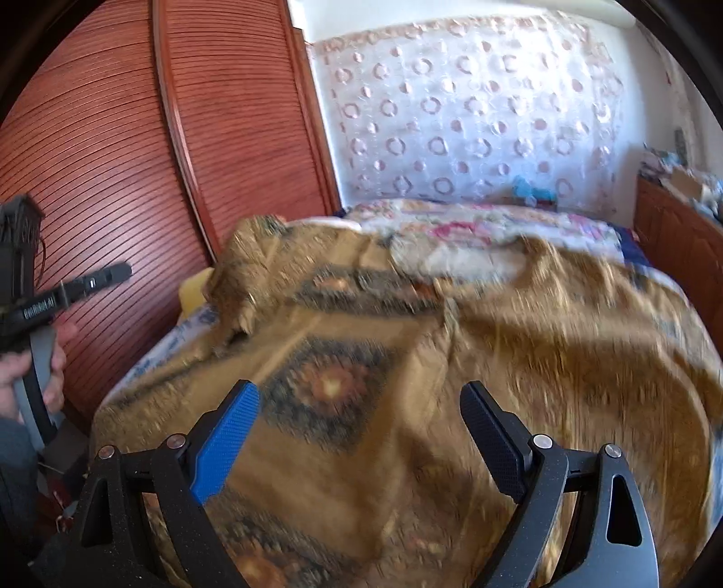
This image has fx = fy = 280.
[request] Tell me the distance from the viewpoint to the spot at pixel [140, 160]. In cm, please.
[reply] 50.8 cm
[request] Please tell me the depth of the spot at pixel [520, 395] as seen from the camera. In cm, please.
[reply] 14.8 cm
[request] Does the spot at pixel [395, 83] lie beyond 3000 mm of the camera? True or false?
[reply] False
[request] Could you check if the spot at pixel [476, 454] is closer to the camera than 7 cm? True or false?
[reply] False
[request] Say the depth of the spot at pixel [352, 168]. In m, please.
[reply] 2.163 m
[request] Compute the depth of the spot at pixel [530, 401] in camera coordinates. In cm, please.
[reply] 14.2 cm
